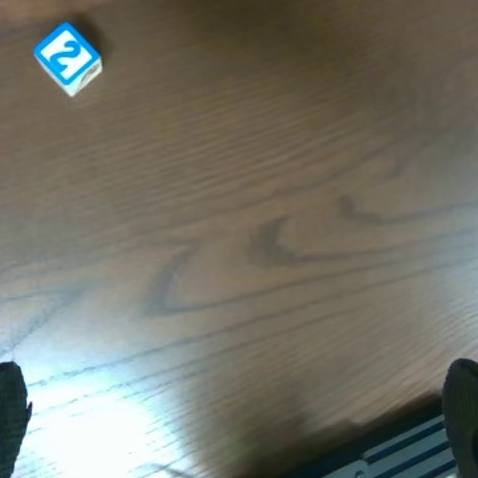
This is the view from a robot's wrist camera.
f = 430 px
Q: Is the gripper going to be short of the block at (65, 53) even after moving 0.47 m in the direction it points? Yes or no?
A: No
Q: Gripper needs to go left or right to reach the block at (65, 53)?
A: Left
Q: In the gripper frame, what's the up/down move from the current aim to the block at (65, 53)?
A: Up 0.06 m
